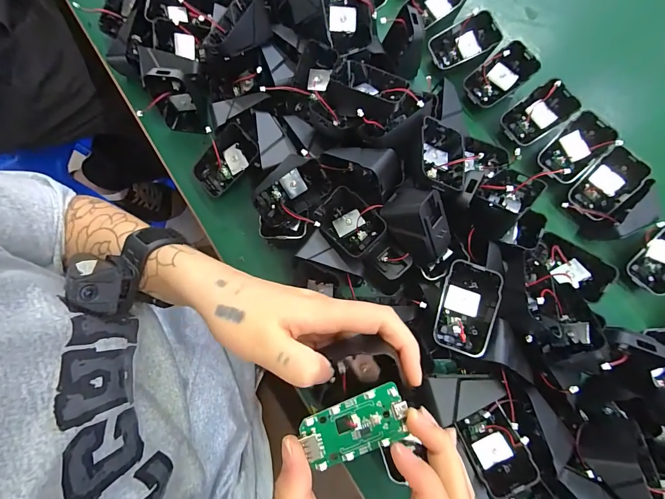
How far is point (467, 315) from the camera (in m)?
0.266
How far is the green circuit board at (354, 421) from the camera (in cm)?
19.2
